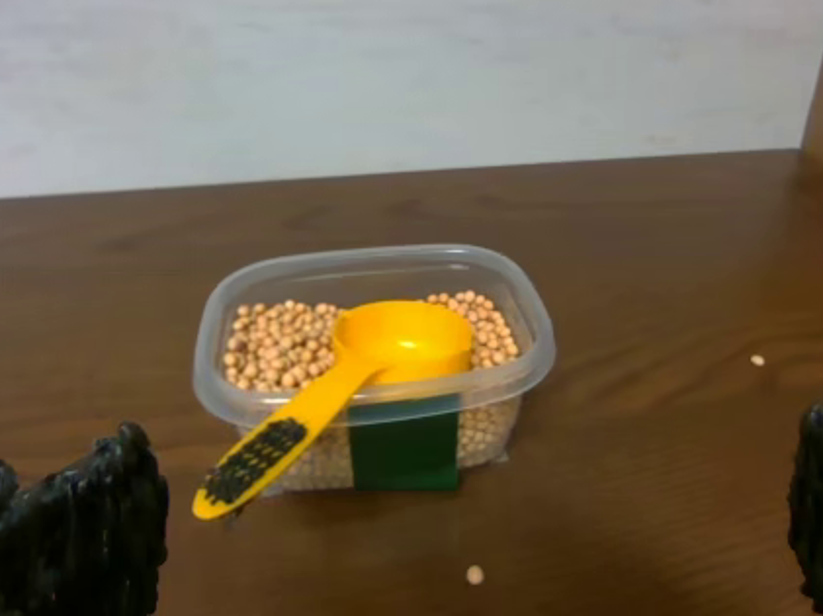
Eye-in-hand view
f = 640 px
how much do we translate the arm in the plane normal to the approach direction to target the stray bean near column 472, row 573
0.4cm right, then 15.7cm down.
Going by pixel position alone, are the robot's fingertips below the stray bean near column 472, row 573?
No.
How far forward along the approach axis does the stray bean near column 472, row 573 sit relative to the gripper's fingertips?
11.4cm.
